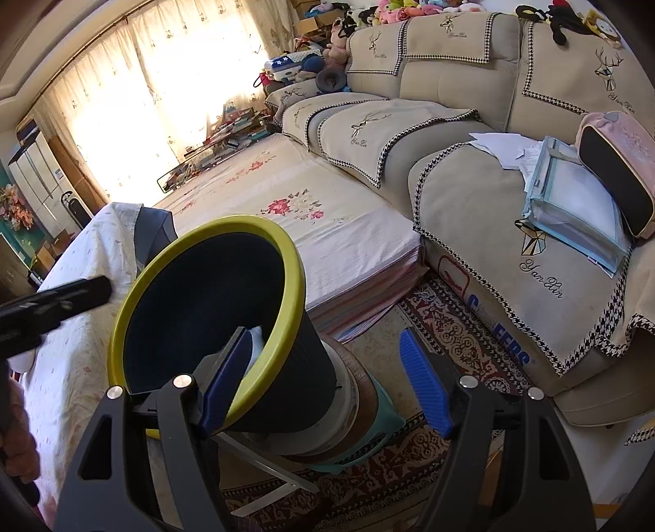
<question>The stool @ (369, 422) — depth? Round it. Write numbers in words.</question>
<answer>thirty-eight centimetres</answer>
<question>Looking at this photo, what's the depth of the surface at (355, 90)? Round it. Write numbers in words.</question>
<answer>one hundred fifty-two centimetres</answer>
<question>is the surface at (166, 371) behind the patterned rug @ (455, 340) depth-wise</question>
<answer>no</answer>
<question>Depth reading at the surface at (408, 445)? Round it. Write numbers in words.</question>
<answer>fifty-six centimetres</answer>
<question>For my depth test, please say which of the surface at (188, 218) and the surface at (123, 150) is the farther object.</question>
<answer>the surface at (123, 150)</answer>
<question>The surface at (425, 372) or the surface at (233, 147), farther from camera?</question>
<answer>the surface at (233, 147)</answer>
